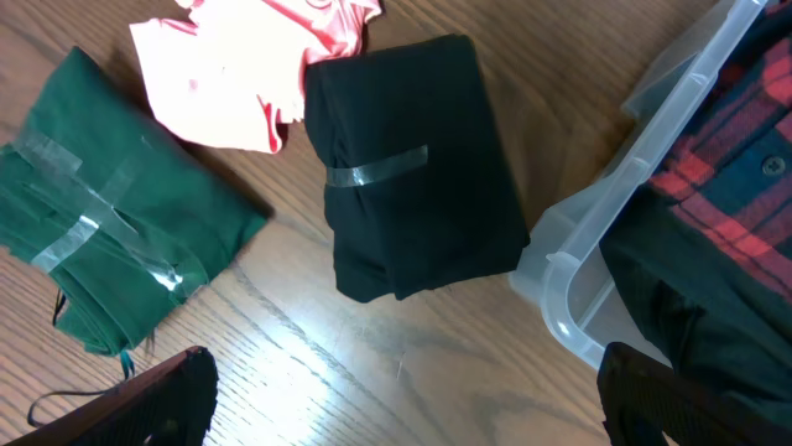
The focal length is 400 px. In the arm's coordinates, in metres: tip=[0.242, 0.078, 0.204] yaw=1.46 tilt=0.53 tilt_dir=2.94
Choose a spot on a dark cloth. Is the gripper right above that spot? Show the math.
Dark cloth: pixel (427, 224)
Going straight down, the gripper lands at: (383, 292)
Offset right in the image ≈ 0.028 m
Offset up in the image ≈ 0.045 m
Image right, in the arm's axes = (cos(yaw), sin(yaw)) = (cos(1.46), sin(1.46)) = (0.111, 0.994)
Image up, in the arm's axes = (-sin(yaw), cos(yaw)) = (-0.994, 0.111)
Move = offset right * image right + offset up * image up = 0.028 * (0.111, 0.994) + 0.045 * (-0.994, 0.111) = (-0.042, 0.033) m
Goal = tip + move = (0.242, 0.078) + (-0.042, 0.033) = (0.200, 0.111) m
Distance to move = sqrt((-0.042)^2 + 0.033^2) = 0.053 m
Lined up (within 0.02 m)? 0.053 >= 0.02, so no
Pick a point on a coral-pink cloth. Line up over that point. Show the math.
Coral-pink cloth: pixel (224, 62)
Going straight down, the gripper lands at: (383, 292)
Offset right in the image ≈ -0.117 m
Offset up in the image ≈ 0.161 m
Image right, in the arm's axes = (cos(yaw), sin(yaw)) = (cos(1.46), sin(1.46)) = (0.111, 0.994)
Image up, in the arm's axes = (-sin(yaw), cos(yaw)) = (-0.994, 0.111)
Move = offset right * image right + offset up * image up = -0.117 * (0.111, 0.994) + 0.161 * (-0.994, 0.111) = (-0.173, -0.098) m
Goal = tip + move = (0.242, 0.078) + (-0.173, -0.098) = (0.069, -0.020) m
Distance to move = sqrt((-0.173)^2 + (-0.098)^2) = 0.199 m
Lined up before moving (within 0.02 m)? 0.199 >= 0.02, so no
